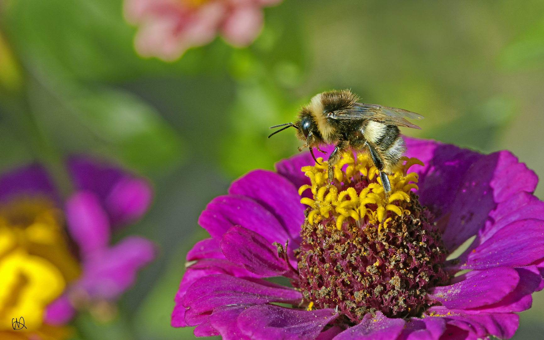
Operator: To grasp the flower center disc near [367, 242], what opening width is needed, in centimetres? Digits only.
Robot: 1.6
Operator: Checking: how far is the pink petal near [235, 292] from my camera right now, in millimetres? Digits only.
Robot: 95
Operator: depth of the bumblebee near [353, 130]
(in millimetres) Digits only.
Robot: 98
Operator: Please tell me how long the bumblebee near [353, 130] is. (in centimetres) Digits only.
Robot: 1.5
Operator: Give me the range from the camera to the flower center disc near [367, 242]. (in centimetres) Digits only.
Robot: 9.7
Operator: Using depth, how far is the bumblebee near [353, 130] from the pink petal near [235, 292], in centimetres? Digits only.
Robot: 2.3
